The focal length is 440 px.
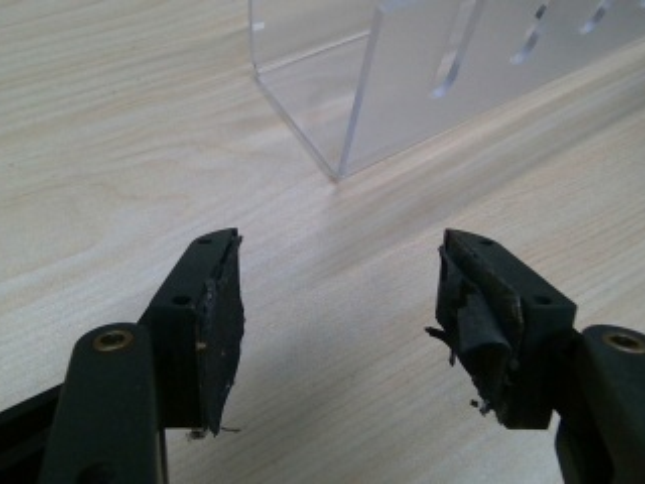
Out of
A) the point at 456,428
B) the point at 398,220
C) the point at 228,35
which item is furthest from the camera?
the point at 228,35

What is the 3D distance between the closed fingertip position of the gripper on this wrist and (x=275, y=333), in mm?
43

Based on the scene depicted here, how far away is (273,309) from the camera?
14.7 centimetres

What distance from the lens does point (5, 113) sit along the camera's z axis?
0.572ft

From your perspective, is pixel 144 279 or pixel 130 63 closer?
pixel 144 279

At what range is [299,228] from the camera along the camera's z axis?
163mm

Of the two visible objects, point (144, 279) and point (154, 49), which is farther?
point (154, 49)

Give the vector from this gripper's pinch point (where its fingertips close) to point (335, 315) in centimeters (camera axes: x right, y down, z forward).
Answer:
(-0.1, 1.7, 3.5)

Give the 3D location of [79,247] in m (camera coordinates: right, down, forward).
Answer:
(-0.085, 0.002, 0.149)

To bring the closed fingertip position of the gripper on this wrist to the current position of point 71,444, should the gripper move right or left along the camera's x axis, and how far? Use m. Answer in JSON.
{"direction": "left", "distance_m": 0.034}

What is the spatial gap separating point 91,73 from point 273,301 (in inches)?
5.32

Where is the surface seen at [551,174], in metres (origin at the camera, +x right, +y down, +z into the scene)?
(0.098, -0.029, 0.191)

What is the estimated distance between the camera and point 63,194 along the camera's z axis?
159mm

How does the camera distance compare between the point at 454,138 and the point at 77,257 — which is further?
the point at 454,138

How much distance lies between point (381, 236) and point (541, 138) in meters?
0.096

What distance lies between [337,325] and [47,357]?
0.092m

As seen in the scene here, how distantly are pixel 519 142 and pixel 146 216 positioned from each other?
16.1 cm

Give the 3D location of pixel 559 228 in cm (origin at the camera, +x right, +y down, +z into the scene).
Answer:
(9.4, -0.5, 17.7)

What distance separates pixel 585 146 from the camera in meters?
0.202

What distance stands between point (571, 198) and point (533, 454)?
0.344 feet

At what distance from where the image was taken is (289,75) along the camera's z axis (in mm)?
200

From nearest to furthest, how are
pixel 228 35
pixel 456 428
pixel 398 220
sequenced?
1. pixel 456 428
2. pixel 398 220
3. pixel 228 35

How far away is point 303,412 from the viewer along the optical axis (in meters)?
0.134

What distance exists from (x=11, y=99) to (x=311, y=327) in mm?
159

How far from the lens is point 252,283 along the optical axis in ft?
0.493

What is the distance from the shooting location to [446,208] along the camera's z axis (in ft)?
0.575

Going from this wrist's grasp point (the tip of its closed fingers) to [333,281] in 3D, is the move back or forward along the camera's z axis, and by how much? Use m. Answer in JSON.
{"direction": "forward", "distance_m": 0.040}
